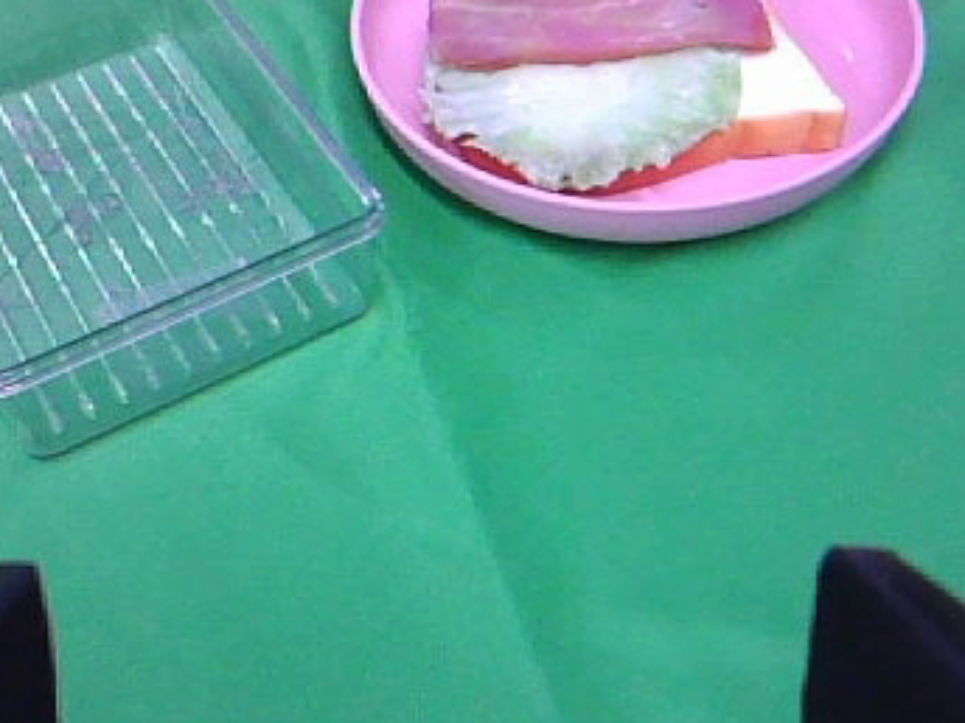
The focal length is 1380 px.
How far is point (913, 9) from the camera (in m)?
0.509
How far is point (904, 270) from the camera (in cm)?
46.8
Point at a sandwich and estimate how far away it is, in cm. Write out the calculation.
Pixel: (601, 82)
Opposite edges: (425, 103), (800, 47)
Size in pixels = √((800 - 425)² + (103 - 47)²) = 379 px
Physical size ≈ 14.1 cm
Distance from the camera = focal length × physical size / size in pixels = 1380 × 14.1 / 379 = 51.3 cm
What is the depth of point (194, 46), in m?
0.541
